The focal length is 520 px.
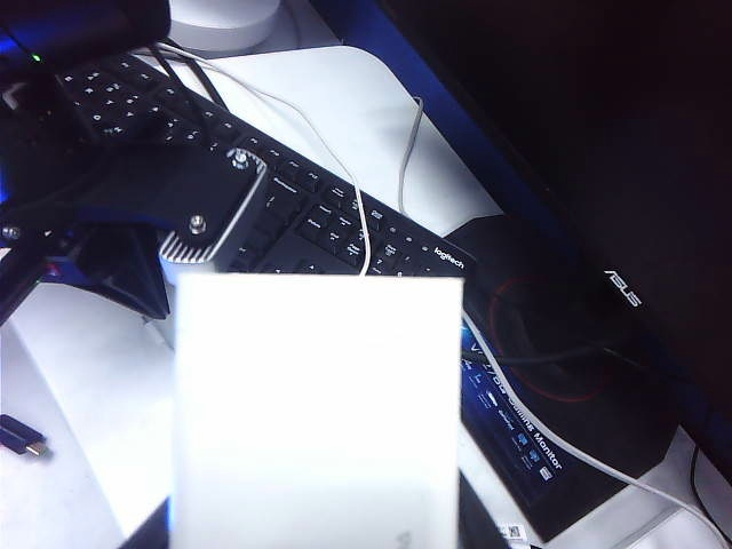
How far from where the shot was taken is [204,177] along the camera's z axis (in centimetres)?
24.5

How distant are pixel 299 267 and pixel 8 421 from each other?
0.706 ft

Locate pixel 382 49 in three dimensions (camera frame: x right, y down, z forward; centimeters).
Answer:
(1.2, -26.8, 62.8)

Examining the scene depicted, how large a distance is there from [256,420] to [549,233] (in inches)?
20.14

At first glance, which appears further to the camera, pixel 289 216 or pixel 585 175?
pixel 289 216

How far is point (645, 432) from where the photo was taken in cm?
48.0

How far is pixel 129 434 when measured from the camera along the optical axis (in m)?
0.34

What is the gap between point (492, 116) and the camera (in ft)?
1.26

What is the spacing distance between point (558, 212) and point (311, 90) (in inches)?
13.16

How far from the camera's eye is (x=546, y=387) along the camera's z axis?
46.6 centimetres

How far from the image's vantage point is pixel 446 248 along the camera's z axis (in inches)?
18.75

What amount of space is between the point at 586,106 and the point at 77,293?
365mm

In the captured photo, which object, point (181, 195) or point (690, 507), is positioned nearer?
point (181, 195)

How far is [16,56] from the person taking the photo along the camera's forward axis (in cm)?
18.7

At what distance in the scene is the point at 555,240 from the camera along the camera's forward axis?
1.782 feet

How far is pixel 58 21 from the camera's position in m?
0.18

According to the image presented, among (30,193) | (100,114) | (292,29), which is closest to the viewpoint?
(30,193)

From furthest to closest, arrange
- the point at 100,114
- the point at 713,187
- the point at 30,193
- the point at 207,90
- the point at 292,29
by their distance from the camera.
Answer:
1. the point at 292,29
2. the point at 207,90
3. the point at 100,114
4. the point at 713,187
5. the point at 30,193

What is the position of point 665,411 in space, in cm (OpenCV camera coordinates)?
(28.1, 13.3, 50.3)

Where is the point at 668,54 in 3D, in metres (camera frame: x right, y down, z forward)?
(0.158, -0.117, 0.278)

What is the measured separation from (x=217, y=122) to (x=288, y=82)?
5.97 inches

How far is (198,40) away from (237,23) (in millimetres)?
46

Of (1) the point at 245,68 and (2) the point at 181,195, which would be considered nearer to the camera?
(2) the point at 181,195
